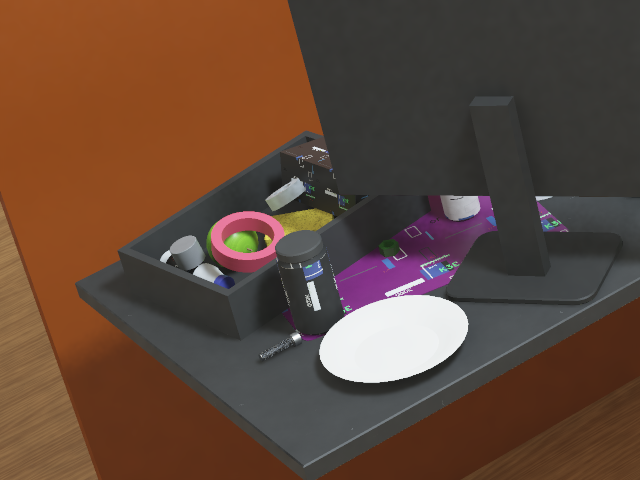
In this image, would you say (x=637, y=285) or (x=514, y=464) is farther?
(x=514, y=464)

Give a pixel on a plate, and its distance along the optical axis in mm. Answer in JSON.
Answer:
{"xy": [393, 338], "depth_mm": 3181}

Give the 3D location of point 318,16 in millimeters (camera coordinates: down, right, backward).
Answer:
(-301, -2, -3154)

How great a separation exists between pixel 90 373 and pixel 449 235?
74.6 centimetres

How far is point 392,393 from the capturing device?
307.5 cm

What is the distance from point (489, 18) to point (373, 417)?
0.54m

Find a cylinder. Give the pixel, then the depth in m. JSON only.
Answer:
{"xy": [187, 253], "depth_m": 3.370}

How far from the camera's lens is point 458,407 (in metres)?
4.25

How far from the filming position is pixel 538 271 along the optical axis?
3212 mm

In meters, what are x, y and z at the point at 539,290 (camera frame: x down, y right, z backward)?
(0.069, 0.299, -3.185)

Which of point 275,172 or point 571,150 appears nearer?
point 571,150

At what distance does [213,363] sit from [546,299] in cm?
46.9

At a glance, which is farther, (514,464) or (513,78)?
(514,464)

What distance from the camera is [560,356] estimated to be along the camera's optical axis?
434.3 centimetres

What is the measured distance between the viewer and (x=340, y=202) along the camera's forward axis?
3.43 metres

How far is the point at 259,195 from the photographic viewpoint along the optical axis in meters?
3.56

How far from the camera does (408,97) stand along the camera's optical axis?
3.17 metres

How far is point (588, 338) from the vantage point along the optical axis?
4.36m

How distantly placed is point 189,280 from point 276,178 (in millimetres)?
338
